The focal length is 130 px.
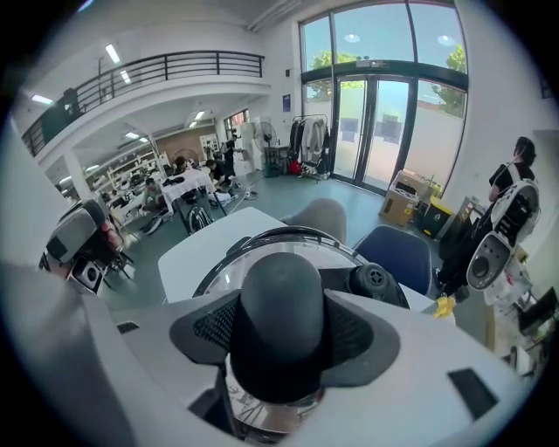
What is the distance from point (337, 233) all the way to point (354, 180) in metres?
3.386

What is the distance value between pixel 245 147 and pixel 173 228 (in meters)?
4.478

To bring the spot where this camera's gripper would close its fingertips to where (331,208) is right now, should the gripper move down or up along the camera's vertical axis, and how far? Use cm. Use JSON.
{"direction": "up", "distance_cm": 19.1}

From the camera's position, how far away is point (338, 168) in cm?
365.9

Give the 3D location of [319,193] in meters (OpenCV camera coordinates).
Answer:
(0.912, -0.854, 3.172)

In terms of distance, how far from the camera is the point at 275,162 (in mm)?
4482

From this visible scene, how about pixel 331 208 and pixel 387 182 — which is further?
pixel 387 182

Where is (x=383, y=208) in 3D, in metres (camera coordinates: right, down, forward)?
(1.994, -0.385, 2.226)

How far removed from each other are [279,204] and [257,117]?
3998 mm

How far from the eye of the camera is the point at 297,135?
3361mm

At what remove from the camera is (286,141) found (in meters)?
4.103

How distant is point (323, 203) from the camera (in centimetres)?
94.1

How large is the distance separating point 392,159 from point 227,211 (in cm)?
393.4

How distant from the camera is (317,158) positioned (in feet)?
11.612

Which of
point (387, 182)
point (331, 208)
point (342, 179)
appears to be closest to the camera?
point (331, 208)

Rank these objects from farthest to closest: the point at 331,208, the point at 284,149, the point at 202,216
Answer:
the point at 284,149 → the point at 202,216 → the point at 331,208

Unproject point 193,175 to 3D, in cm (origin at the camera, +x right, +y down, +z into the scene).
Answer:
(-150.9, -89.3, 190.9)

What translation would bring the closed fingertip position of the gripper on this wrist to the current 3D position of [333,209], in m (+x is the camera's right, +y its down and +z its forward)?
(0.364, -0.184, 0.788)

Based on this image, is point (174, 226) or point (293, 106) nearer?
point (174, 226)

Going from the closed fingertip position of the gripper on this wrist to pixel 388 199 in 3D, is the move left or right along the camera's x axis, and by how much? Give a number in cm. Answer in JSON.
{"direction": "right", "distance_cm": 200.3}

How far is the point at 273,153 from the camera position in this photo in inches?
171.25

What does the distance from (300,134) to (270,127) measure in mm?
1529

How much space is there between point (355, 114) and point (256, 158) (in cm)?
390.0

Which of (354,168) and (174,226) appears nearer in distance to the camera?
(174,226)

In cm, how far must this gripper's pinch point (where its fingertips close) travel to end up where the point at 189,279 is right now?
59.4

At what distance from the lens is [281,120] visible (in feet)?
12.453

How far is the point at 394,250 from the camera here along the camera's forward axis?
0.578 metres
